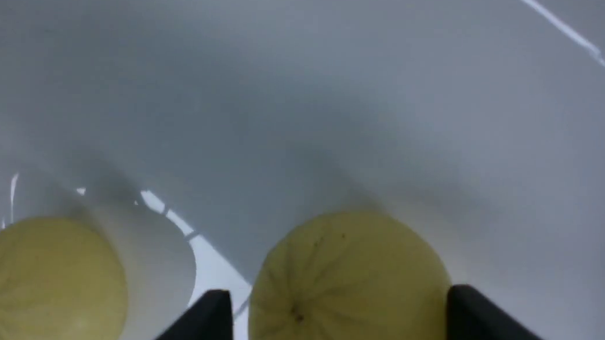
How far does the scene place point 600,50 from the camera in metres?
0.12

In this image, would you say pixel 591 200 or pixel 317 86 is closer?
pixel 591 200

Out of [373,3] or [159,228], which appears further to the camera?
[159,228]

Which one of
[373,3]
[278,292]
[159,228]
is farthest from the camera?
[159,228]

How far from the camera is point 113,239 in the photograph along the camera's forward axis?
19.3cm

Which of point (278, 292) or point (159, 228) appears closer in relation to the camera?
point (278, 292)

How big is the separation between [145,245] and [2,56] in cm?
8.3

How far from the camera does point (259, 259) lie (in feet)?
0.56

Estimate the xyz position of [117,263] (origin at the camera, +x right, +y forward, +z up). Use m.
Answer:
(-0.063, 0.179, -0.032)

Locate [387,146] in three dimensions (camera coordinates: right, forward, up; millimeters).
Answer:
(24, 148, 7)

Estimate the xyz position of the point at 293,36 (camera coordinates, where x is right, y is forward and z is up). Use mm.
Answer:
(-2, 155, 39)

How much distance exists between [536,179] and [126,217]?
136mm

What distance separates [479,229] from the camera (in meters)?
0.14

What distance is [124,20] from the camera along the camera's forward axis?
0.589 ft

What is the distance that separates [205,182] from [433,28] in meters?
0.09

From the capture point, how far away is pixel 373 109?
0.15 meters

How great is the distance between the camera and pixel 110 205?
0.19 m

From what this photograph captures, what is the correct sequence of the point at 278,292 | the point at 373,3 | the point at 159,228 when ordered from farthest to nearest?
the point at 159,228
the point at 373,3
the point at 278,292

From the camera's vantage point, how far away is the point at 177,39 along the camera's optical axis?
17.2 centimetres

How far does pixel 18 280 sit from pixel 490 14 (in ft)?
0.51

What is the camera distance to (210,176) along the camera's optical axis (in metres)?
0.17

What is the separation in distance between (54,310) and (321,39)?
0.12m

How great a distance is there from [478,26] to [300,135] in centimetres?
5.7
